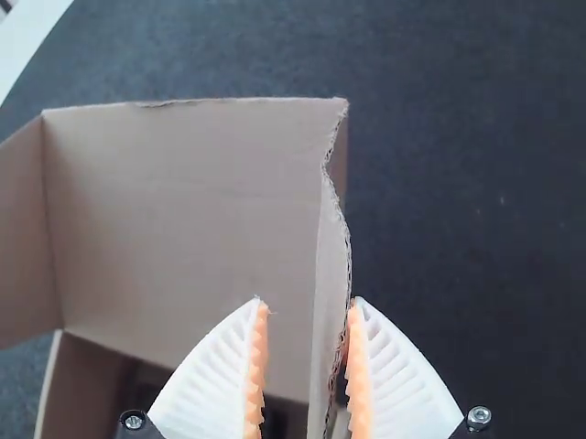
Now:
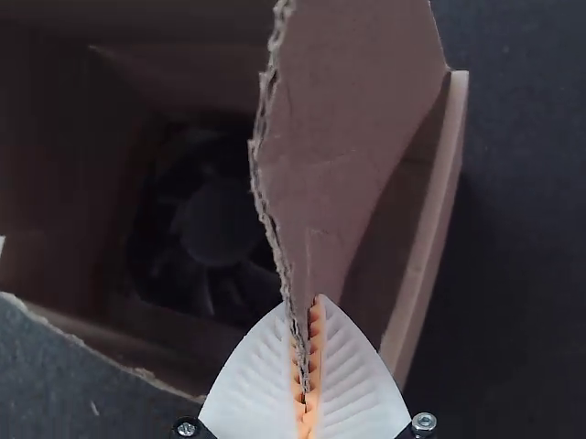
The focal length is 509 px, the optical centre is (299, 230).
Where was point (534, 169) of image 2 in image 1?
hidden
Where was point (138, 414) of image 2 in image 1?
out of view
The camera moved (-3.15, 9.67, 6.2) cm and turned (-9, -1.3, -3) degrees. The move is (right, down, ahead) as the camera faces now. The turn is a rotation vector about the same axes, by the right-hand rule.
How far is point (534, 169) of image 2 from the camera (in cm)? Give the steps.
Same point in image 1: hidden, so can't triangulate
Estimated depth ≈ 22.5 cm
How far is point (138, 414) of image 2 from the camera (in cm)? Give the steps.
Same point in image 1: out of view, so can't triangulate
Estimated depth ≈ 24.2 cm
